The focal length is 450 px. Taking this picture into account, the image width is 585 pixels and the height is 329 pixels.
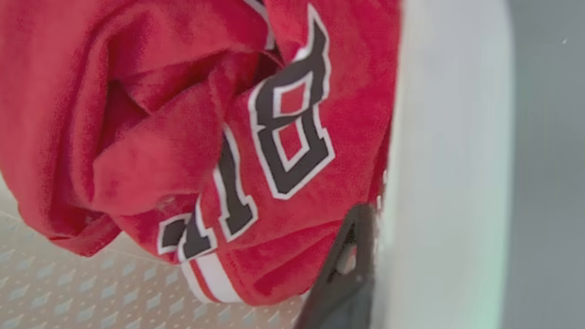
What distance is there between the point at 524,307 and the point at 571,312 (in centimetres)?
2.7

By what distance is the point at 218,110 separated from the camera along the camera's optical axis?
147 millimetres

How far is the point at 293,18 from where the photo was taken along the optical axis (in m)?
0.134

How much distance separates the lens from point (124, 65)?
0.143 metres

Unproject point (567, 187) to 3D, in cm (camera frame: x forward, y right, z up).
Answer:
(21.6, 14.4, -1.1)

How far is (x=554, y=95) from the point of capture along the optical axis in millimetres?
207

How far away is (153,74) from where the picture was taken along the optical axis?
0.477ft

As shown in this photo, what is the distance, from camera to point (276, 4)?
134mm

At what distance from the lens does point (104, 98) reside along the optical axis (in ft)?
0.476

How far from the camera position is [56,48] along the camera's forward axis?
5.47 inches

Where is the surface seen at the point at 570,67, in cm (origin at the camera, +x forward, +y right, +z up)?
(20.1, 13.4, 4.9)

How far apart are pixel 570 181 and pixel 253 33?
17.9 cm

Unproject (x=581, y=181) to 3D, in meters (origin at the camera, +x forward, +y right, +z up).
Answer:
(0.213, 0.151, -0.008)

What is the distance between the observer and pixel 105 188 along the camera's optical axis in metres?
0.150
